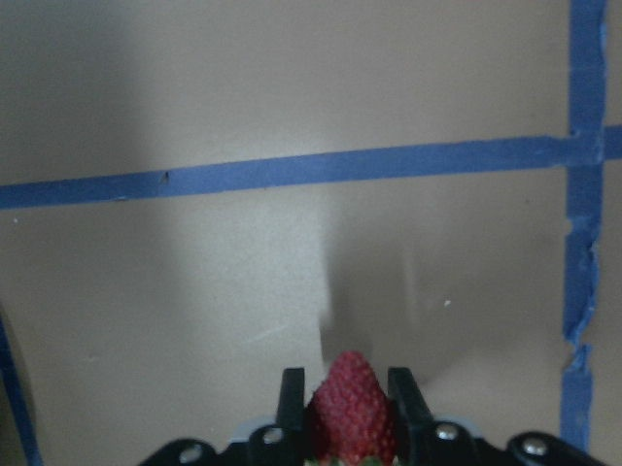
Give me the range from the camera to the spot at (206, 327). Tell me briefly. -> Seen from the camera, the spot at (206, 327) lies at a depth of 18 cm.
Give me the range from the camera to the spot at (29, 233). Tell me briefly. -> Seen from the camera, the spot at (29, 233) lies at a depth of 19 cm.
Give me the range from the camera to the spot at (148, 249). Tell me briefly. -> Seen from the camera, the spot at (148, 249) lies at a depth of 17 cm.
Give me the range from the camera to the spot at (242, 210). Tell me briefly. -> Seen from the camera, the spot at (242, 210) lies at a depth of 16 cm.
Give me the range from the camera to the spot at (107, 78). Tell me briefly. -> Seen from the camera, the spot at (107, 78) lies at a depth of 16 cm.
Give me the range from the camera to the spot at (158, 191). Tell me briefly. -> Seen from the camera, the spot at (158, 191) lies at a depth of 17 cm.
